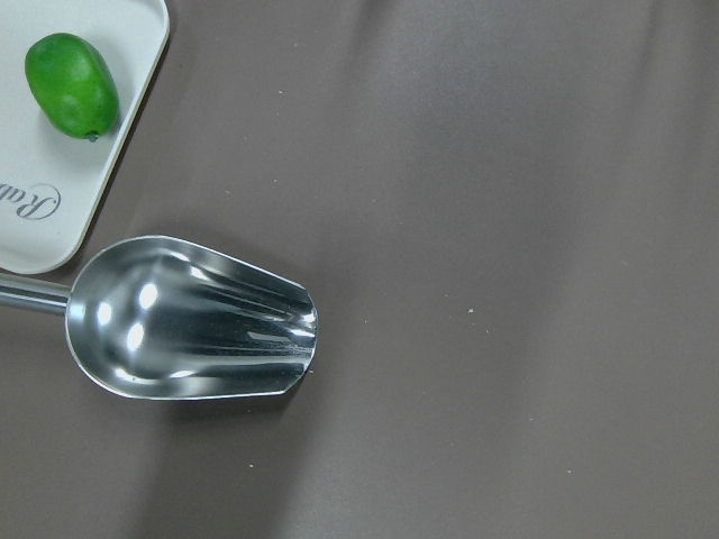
the depth at pixel (403,144)?
Around 14.3 inches.

What's the depth of pixel (287,81) in this frame?
Around 14.5 inches.

camera to pixel (493,386) distance pls
Around 13.5 inches.

Tell me the distance between pixel (233,323) and pixel (522,76).
Around 10.4 inches.

I want to know how far pixel (287,81) is from pixel (49,197).
Around 7.2 inches.

What's the z-distance of pixel (643,268) from the camera?
Around 13.8 inches.

Please compute the straight-line distance between pixel (493,386) and pixel (643,268).
Around 5.1 inches.

Work out how far pixel (522,76) is from the camera's viewpoint.
Around 14.5 inches.

